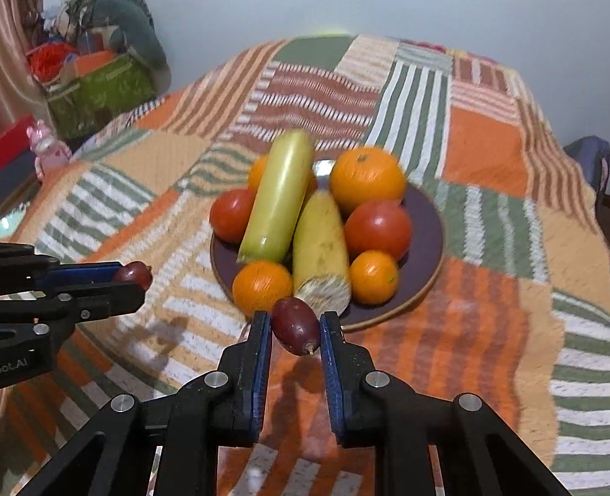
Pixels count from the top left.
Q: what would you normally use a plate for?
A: a plate is normally used for holding or serving food.
Q: Can you measure the dark plate at 429,222 to the patchwork striped cloth at 489,296? Measure in inches. Tell me briefly.
A: About 3.1 in apart.
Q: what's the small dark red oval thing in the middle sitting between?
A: the two gripper fingers
Q: how far away is the dark plate at 429,222 from the camera in this shot
Measure in inches. Tell me briefly.
A: Looks like 9.3 in.
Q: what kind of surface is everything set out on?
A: it's all on a patchwork cloth with stripes in orange, green, white and tan.
